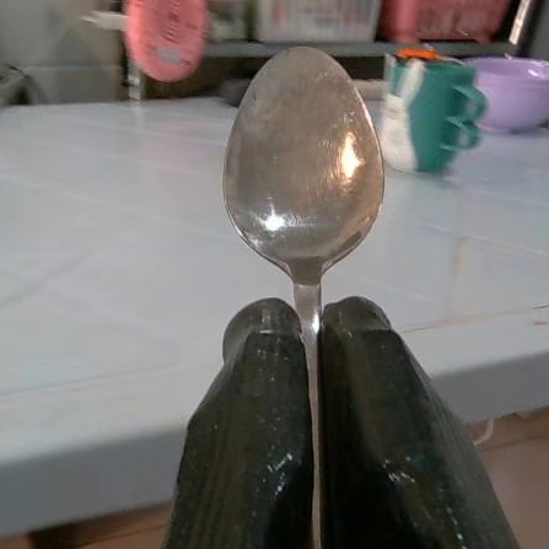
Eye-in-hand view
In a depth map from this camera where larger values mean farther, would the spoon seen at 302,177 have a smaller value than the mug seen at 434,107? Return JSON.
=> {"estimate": "yes"}
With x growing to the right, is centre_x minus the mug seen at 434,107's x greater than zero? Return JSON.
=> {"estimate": "no"}
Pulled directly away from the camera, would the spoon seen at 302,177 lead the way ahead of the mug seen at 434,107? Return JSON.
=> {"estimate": "no"}
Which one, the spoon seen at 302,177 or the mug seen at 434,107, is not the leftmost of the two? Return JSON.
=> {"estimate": "the mug"}
